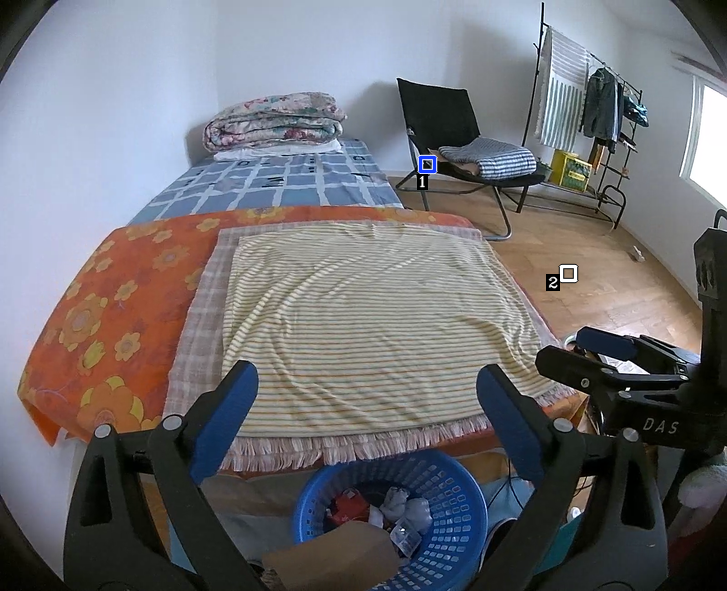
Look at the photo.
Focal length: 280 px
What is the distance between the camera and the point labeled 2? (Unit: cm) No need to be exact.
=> 117
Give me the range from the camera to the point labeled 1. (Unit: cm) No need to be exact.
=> 118
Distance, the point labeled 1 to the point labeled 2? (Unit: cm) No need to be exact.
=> 91
